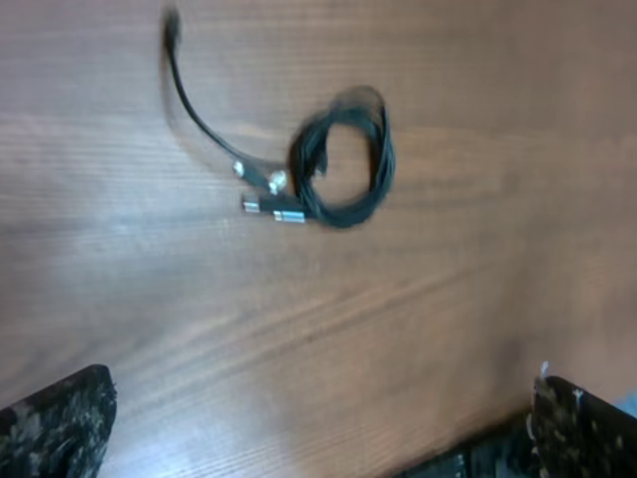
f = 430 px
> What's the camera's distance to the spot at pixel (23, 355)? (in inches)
I'd estimate 11.9 in.
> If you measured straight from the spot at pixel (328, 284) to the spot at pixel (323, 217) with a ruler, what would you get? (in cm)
They're about 6.8 cm apart.
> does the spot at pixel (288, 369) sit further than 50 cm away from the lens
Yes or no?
No.
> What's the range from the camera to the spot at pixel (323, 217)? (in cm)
Estimated at 40.0 cm.
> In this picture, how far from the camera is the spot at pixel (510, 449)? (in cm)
Approximately 51.1 cm.
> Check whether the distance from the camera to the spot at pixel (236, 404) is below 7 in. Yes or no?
No.
